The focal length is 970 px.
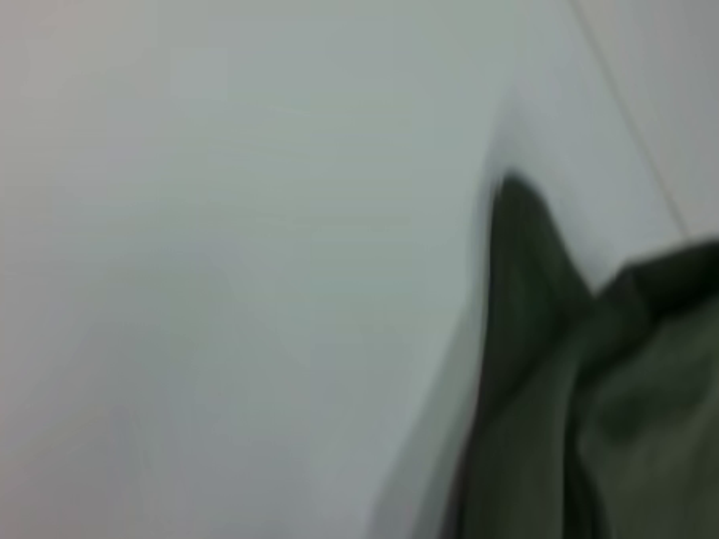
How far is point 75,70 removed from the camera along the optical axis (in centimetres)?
15.4

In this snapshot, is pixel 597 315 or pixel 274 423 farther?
pixel 597 315

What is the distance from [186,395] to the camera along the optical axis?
0.161 metres

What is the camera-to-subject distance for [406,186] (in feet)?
0.786

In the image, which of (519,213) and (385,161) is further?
(519,213)

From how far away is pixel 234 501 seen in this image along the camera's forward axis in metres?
0.166

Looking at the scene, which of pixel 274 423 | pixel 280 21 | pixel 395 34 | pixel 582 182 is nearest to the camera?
pixel 274 423

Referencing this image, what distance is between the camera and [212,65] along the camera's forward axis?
185mm

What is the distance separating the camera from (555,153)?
0.327 metres

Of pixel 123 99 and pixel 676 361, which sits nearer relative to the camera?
pixel 123 99

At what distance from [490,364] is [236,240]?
0.099 meters

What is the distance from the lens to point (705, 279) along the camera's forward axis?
0.905 ft

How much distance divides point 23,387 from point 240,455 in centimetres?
4.7

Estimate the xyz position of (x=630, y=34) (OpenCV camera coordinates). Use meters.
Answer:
(0.115, -0.100, 0.426)

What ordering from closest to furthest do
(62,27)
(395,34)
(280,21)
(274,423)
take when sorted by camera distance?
(62,27)
(274,423)
(280,21)
(395,34)

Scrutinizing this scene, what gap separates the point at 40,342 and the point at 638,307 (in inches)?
7.22

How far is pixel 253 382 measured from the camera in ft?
0.580

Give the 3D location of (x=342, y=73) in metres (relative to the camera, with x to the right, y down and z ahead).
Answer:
(-0.004, -0.045, 0.225)

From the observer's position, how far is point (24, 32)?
0.482 ft

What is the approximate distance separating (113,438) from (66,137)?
0.048 metres

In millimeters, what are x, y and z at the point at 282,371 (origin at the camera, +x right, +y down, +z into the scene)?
(-15, 20, 184)

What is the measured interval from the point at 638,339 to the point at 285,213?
0.386 feet

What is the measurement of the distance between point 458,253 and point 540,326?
3.3 cm
